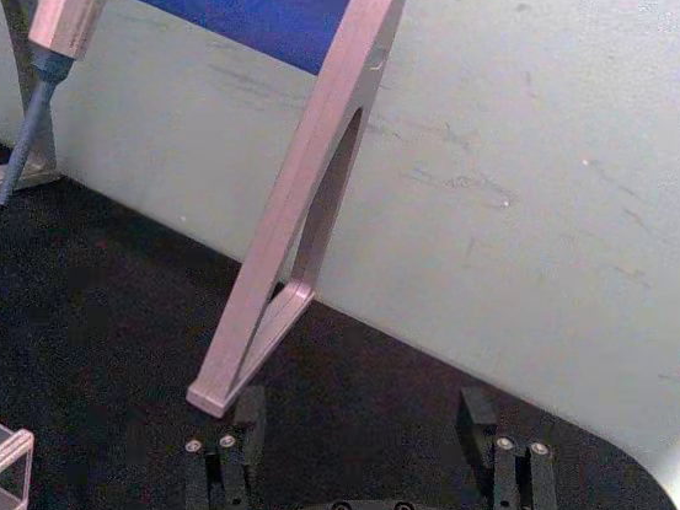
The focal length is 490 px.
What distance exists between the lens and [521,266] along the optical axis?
0.395 m

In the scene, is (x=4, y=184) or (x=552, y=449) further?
(x=552, y=449)

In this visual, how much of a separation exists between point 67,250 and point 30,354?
0.120 meters

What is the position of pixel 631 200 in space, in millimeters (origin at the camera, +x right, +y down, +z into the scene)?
(217, -40, 357)

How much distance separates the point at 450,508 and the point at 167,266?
0.941 feet

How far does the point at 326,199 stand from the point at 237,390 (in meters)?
0.148

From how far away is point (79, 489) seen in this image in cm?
23.6

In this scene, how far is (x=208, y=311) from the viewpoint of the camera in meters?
0.384

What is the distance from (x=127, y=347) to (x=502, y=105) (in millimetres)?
316

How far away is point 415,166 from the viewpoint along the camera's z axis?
1.283 ft

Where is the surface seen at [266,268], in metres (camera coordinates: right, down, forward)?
(-0.042, 0.008, 0.277)

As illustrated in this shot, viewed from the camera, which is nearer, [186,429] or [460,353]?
[186,429]

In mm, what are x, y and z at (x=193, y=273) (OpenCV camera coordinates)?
(-127, 16, 421)

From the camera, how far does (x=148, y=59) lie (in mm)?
423

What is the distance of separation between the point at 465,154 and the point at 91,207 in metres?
0.343

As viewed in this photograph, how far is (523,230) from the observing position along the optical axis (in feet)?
1.264

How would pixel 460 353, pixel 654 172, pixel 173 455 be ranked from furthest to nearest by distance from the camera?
pixel 460 353 > pixel 654 172 > pixel 173 455

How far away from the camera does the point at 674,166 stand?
1.120 feet

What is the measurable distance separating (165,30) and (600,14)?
33.8cm

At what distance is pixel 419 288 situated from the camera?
427 millimetres

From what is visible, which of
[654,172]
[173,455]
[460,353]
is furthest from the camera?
[460,353]

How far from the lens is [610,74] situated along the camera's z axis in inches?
13.04

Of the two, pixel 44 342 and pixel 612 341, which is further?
pixel 612 341
